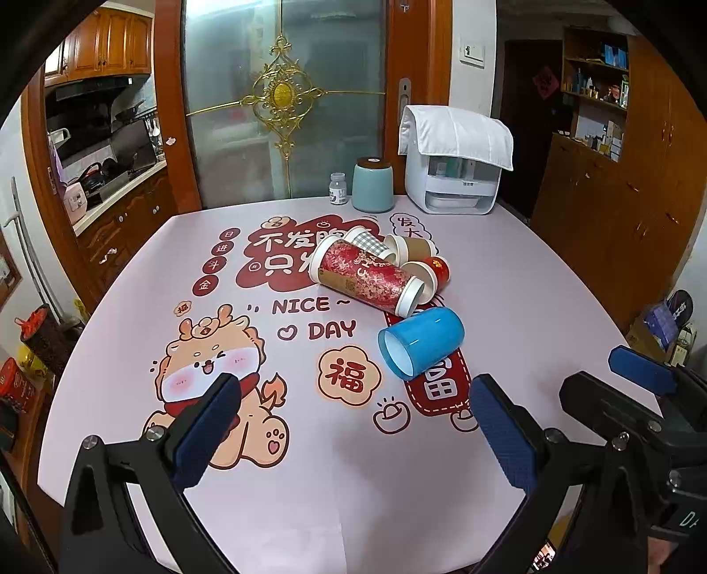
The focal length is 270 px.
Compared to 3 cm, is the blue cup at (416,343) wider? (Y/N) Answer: Y
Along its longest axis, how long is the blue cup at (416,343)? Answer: 11.6 cm
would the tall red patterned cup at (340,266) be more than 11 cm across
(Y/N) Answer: N
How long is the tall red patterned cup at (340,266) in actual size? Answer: 17.8 cm
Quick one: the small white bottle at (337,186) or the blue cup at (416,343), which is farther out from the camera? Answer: The small white bottle
